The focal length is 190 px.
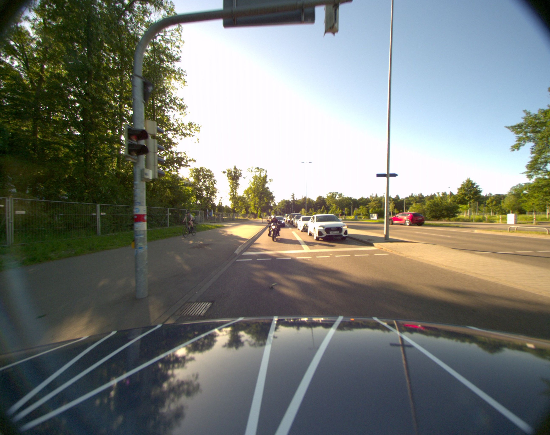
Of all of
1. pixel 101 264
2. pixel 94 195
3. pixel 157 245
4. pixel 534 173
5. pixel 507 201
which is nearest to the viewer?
pixel 101 264

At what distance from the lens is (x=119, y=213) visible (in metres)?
13.6

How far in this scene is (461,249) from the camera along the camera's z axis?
27.0 ft

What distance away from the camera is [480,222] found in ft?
83.0

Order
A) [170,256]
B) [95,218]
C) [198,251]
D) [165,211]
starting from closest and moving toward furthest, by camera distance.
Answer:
[170,256] → [198,251] → [95,218] → [165,211]

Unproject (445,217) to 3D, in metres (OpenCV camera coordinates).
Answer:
(27.20, -0.36, 31.01)

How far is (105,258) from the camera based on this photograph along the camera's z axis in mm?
6946

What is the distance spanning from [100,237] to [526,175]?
46.0 m

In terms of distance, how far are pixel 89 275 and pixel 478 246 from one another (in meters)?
14.5

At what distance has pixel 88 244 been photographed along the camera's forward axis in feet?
27.6

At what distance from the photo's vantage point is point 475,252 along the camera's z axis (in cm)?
758

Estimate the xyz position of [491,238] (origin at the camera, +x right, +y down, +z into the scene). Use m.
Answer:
(12.33, 1.09, 11.04)

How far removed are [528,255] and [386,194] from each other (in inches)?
200

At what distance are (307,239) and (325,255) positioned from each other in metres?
5.06

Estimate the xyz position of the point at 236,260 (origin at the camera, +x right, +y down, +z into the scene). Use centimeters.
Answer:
(-157, 160, 762)

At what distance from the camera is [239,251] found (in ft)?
28.9

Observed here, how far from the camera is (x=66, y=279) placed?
4.82 meters

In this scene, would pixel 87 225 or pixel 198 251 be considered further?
pixel 87 225

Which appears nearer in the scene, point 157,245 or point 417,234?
point 157,245

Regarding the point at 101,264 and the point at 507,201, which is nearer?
the point at 101,264

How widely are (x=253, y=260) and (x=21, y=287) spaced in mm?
5697

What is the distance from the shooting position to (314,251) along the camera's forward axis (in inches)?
339

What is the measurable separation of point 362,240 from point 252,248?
5978mm
